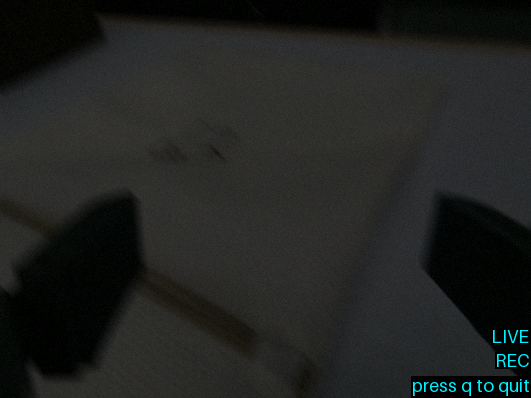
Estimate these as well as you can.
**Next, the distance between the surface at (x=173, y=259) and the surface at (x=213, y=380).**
2.4 inches

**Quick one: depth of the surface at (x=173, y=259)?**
7.1 inches

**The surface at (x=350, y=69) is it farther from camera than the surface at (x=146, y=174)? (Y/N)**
Y

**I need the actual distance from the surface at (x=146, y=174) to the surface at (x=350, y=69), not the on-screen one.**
9.3 inches

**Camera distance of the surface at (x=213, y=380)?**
5.9 inches

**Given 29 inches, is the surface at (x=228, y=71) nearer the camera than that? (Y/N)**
Y

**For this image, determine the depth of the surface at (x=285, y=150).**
10.6 inches

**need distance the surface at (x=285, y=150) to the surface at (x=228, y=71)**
6.0 inches

